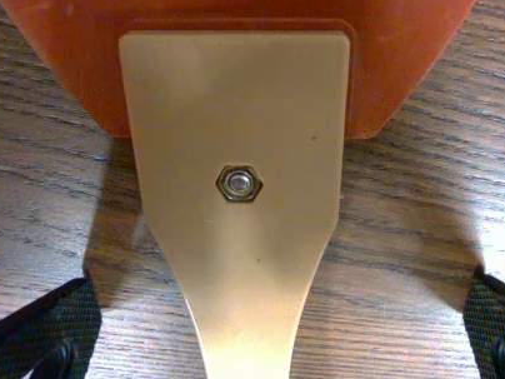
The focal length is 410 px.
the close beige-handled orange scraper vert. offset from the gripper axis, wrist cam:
up: 6.1 cm
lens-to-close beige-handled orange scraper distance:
6.0 cm
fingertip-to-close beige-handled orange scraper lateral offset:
left: 0.5 cm
